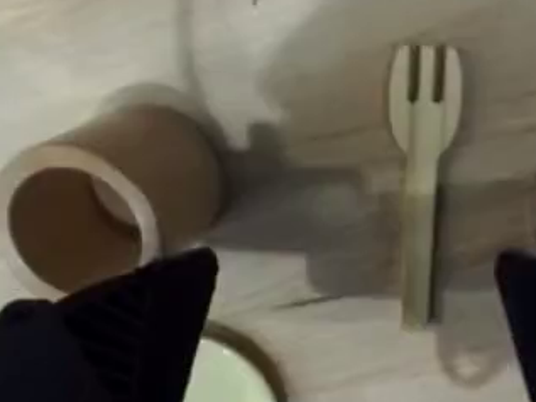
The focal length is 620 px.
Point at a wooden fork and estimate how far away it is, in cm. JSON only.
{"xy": [425, 73], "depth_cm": 21.1}
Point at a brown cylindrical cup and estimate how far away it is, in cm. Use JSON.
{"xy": [147, 188], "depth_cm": 18.6}
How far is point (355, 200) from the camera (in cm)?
23.7
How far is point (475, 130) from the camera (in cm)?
22.0
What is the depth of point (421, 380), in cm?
26.3
